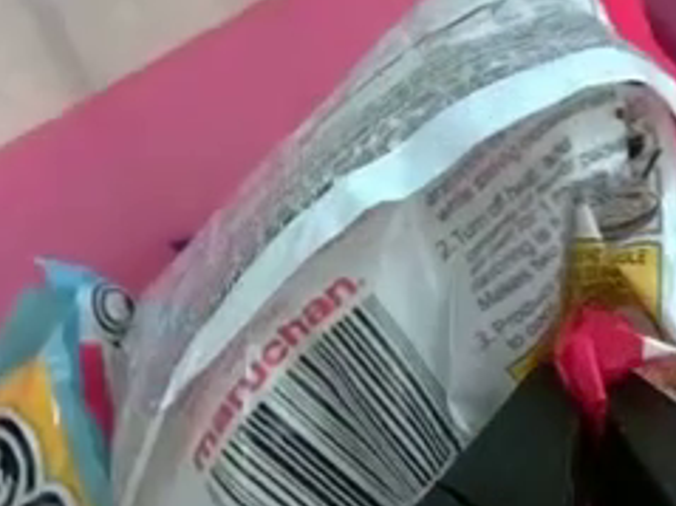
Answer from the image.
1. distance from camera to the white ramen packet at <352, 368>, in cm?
The white ramen packet at <352, 368> sits about 10.4 cm away.
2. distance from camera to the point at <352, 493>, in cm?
The point at <352, 493> sits about 10.5 cm away.
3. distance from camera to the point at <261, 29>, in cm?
The point at <261, 29> sits about 19.4 cm away.
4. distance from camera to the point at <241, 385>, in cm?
The point at <241, 385> sits about 10.8 cm away.
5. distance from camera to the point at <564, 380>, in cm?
The point at <564, 380> sits about 9.5 cm away.
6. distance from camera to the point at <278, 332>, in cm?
The point at <278, 332> sits about 10.6 cm away.
